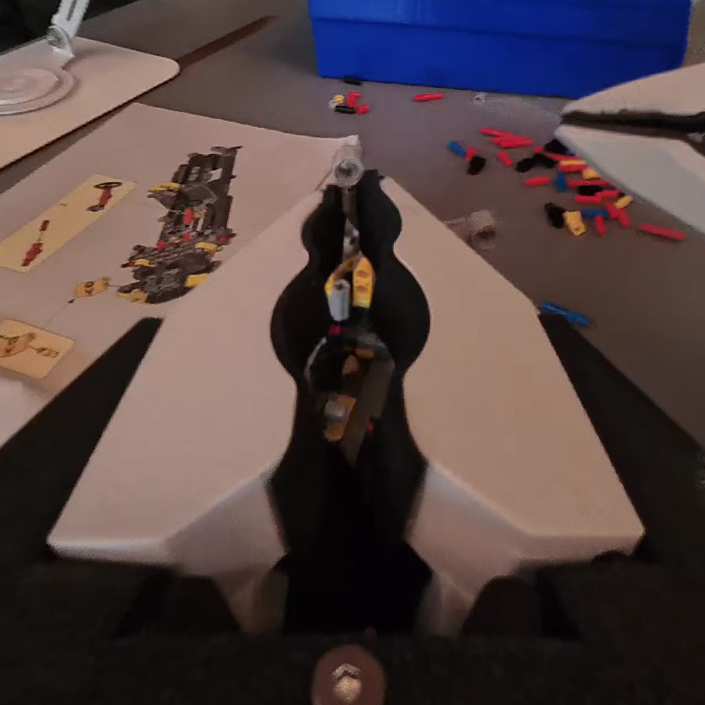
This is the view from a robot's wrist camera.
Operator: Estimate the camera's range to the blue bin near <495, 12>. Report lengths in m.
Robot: 0.417
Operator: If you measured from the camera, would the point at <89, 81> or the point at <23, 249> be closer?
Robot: point at <23, 249>
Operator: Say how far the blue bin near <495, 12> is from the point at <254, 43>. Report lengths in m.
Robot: 0.246
